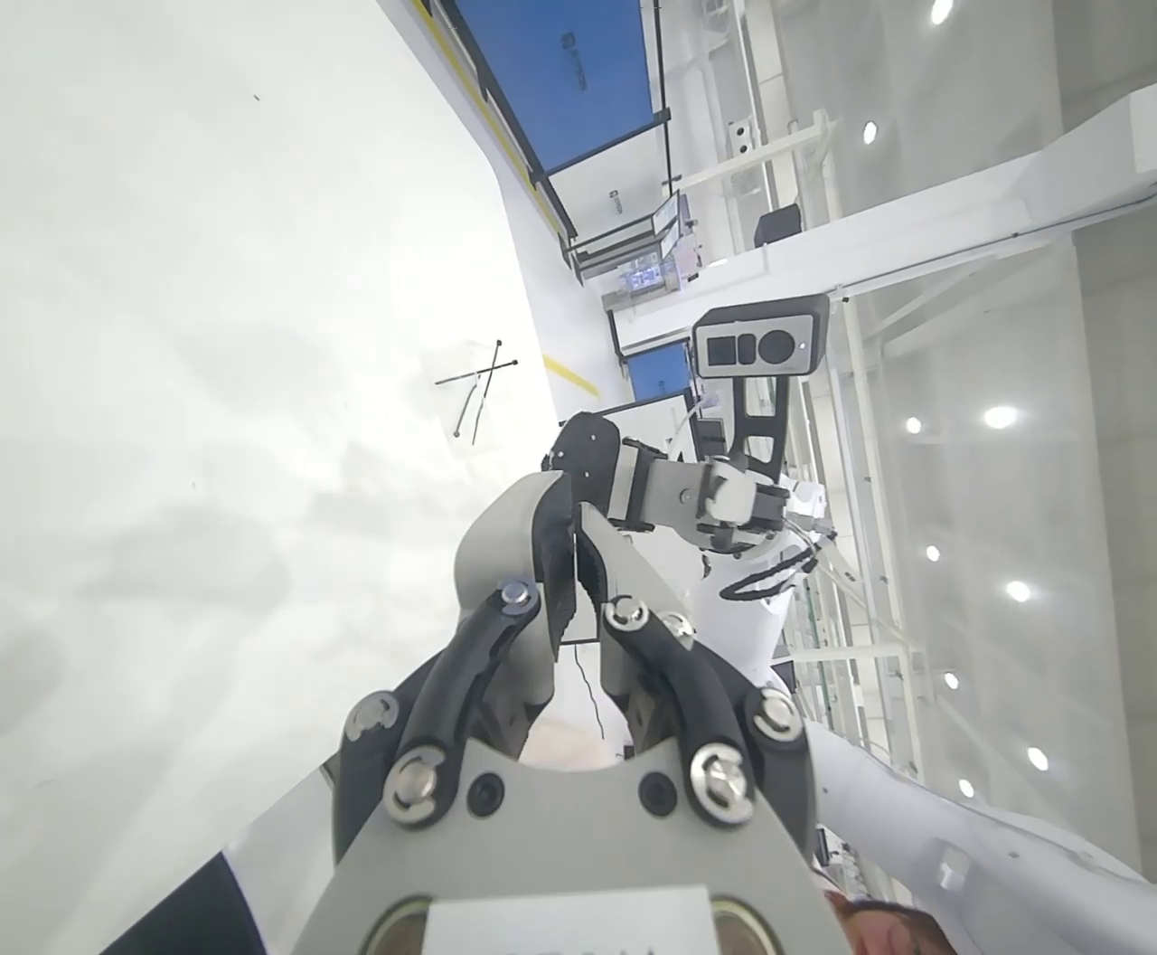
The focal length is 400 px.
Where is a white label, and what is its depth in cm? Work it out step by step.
Location: (640, 920)
Endpoints: (427, 920), (711, 920)
Apparent span = 711 − 427 = 284 px
Real span ≈ 3.3 cm
Distance = focal length × real span / apparent span = 400 × 3.3 / 284 = 4.6 cm
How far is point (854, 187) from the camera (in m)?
3.423
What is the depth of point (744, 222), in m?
3.676
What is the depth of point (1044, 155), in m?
2.146
